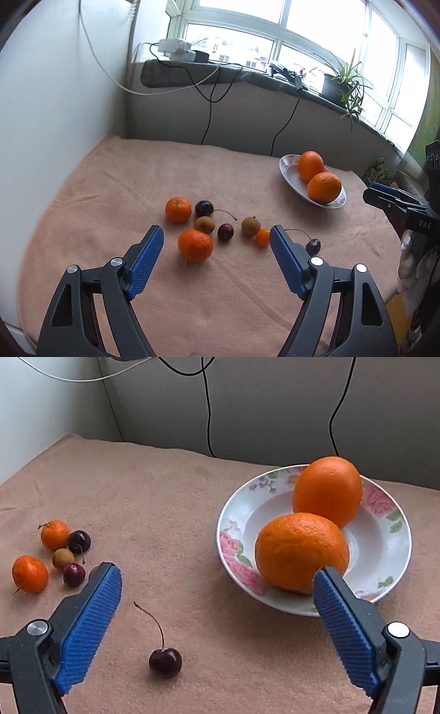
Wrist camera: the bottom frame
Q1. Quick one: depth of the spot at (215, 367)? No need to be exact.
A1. The depth is 44 centimeters.

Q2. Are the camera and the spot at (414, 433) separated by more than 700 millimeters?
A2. No.

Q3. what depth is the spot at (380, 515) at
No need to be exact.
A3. 26 centimeters from the camera.

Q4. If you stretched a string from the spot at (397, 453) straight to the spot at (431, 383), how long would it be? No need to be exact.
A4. Just about 14 centimeters.

